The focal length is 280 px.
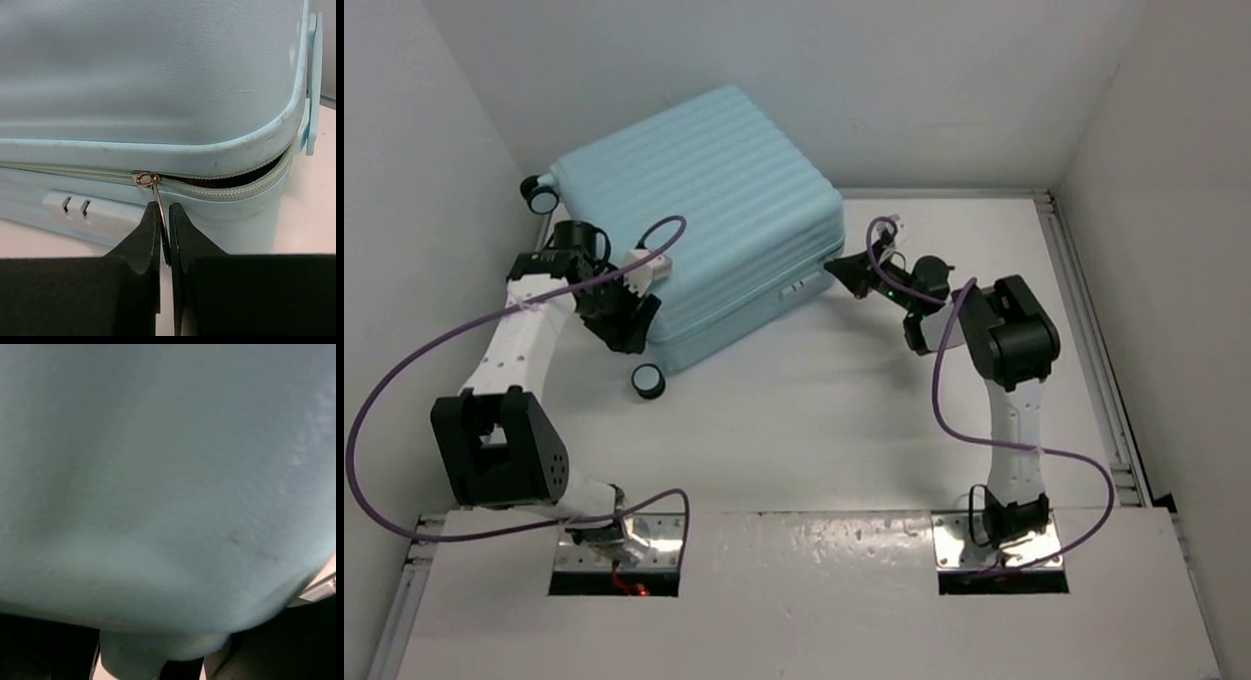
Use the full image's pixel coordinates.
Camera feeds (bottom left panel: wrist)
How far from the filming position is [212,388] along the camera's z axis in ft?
0.13

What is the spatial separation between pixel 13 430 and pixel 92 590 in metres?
0.03

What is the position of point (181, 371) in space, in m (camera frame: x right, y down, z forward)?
(0.002, -0.020, 0.039)

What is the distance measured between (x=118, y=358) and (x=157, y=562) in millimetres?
34

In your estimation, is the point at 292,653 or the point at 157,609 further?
the point at 157,609

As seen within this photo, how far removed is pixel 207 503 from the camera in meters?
0.05

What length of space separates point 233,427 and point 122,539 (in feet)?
0.09

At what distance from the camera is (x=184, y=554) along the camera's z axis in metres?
0.05

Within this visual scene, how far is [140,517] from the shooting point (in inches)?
1.87

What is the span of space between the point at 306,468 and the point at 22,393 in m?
0.04

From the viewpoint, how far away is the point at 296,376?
40mm

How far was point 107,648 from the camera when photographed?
71mm

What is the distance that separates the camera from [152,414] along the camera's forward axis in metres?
0.04

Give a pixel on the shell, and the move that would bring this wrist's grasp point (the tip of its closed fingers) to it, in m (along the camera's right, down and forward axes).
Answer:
(147,483), offset (0.014, -0.023, -0.104)

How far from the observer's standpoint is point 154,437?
4.2 cm

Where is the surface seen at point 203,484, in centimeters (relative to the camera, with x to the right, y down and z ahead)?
(0.6, -0.4, 4.5)
